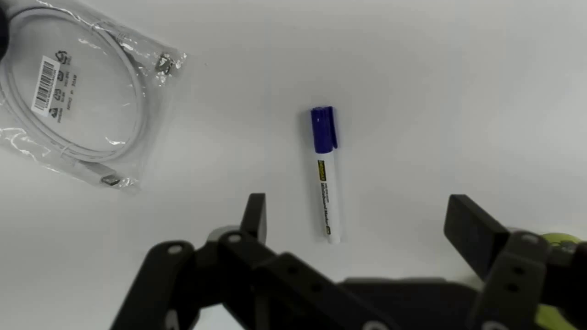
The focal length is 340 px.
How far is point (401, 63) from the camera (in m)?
0.27
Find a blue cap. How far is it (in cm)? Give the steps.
Position in the image: (323, 112)
Endpoints: (321, 106), (327, 152)
Apparent size = √((327 − 321)² + (152 − 106)²) = 46 px
Actual size ≈ 3.9 cm
Depth = focal length × actual size / apparent size = 340 × 3.9 / 46 = 28.8 cm
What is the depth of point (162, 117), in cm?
30.1
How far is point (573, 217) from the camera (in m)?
0.31
